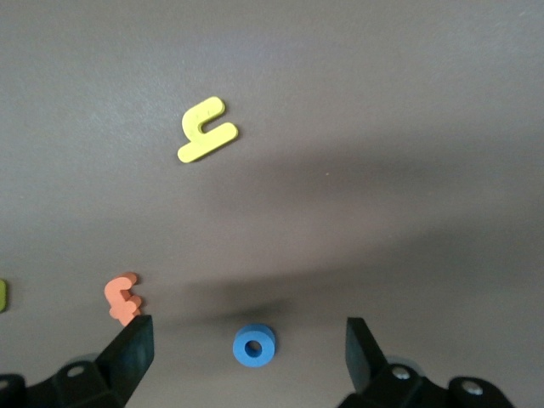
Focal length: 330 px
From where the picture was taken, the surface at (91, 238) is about 7.5 in away.
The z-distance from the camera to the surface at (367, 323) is 7.8 in.
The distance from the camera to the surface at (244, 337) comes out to 7.6 in.
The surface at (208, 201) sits 7.3 in from the camera.
